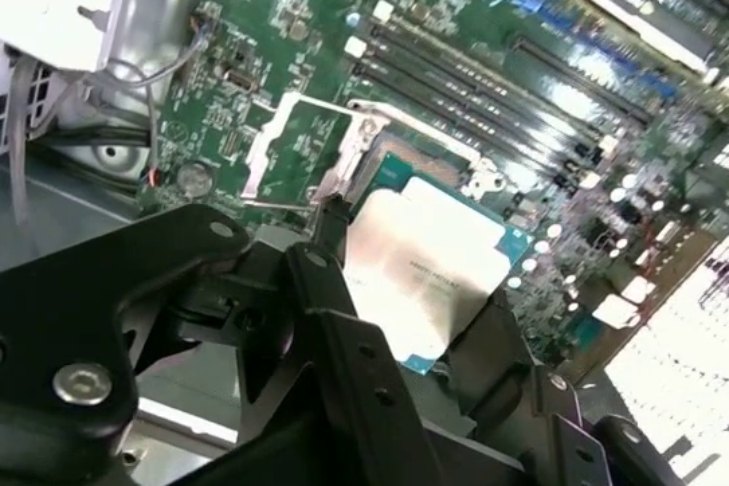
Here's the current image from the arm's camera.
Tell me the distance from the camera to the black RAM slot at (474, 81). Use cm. It's 28.3 cm away.
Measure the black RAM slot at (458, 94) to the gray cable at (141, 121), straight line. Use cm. Around 18.4 cm.
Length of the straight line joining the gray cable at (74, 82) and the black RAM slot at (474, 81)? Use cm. ~22.6 cm
